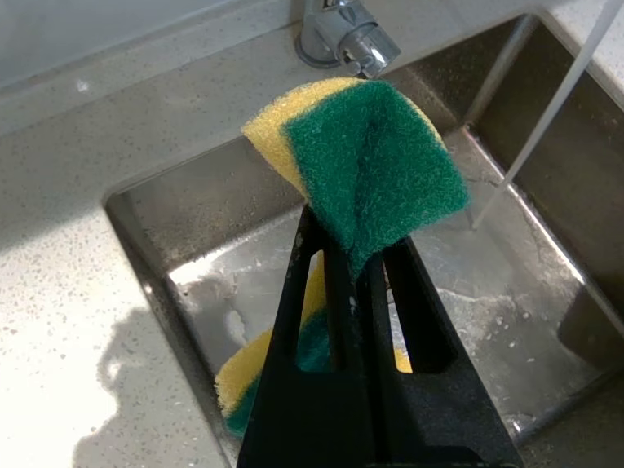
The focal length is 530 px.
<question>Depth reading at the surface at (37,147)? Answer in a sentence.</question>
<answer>Its depth is about 0.491 meters.</answer>
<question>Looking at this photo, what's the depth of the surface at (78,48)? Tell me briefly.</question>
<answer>Close to 0.480 meters.</answer>
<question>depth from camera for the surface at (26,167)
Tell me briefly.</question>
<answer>Looks like 0.480 meters.</answer>
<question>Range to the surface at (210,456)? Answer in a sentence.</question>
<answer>The surface at (210,456) sits about 0.382 meters away.</answer>
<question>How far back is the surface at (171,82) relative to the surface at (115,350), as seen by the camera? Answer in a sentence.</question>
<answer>That's about 0.126 meters.</answer>
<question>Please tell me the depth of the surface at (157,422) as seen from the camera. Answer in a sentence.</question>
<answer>It's about 0.390 meters away.</answer>
